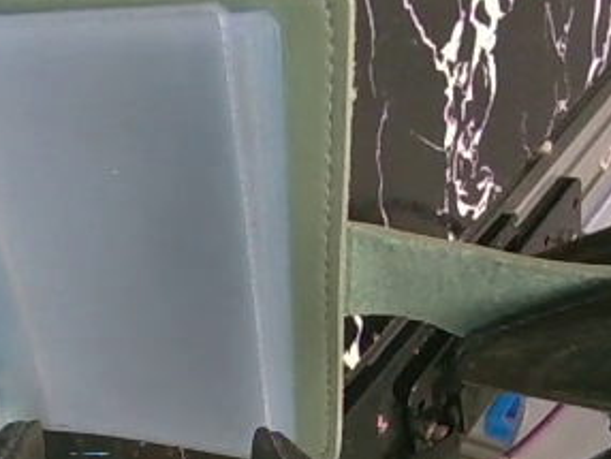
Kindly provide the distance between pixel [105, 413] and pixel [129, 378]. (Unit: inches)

about 0.5 in

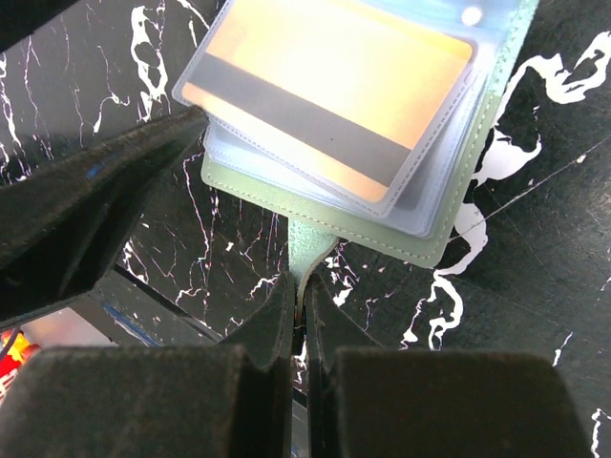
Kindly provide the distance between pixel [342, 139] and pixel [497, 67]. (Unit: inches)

about 2.0 in

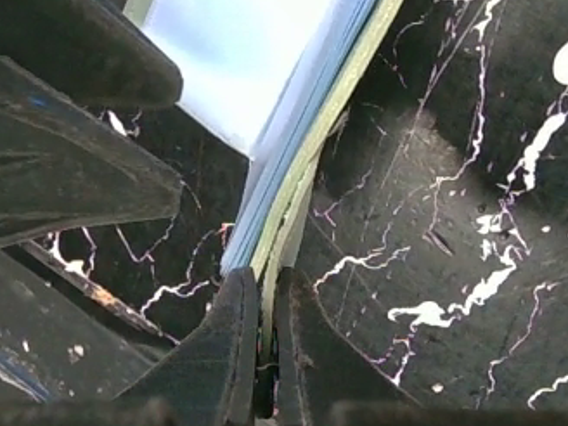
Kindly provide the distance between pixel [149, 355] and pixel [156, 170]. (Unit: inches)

about 6.8 in

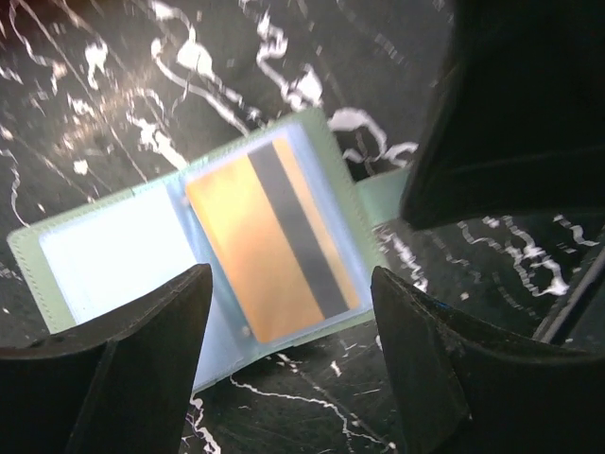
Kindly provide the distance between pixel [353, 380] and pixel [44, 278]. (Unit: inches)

about 6.4 in

